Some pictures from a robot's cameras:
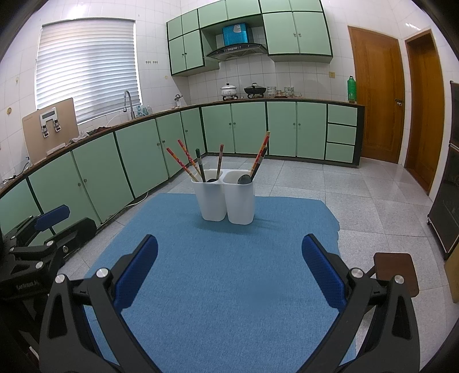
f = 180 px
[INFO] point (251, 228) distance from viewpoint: 0.4m
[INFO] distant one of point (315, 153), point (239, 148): point (239, 148)
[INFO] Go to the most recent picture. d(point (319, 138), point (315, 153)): 0.2m
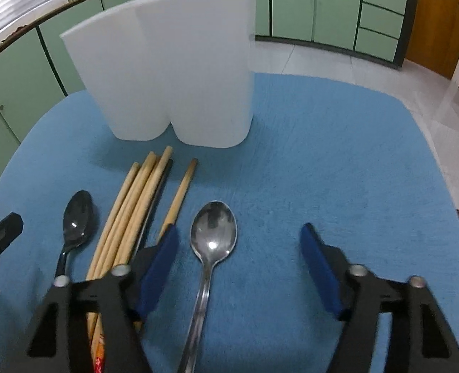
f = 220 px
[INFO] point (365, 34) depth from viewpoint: 1.2m
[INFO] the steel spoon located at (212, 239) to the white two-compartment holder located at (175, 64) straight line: 0.1m
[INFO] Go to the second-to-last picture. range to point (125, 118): 1.8m
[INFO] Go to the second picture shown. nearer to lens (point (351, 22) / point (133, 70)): point (133, 70)
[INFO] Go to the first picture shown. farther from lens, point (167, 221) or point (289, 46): point (289, 46)
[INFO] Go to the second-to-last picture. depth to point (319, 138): 1.8m
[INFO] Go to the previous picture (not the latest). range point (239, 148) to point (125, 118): 1.6m
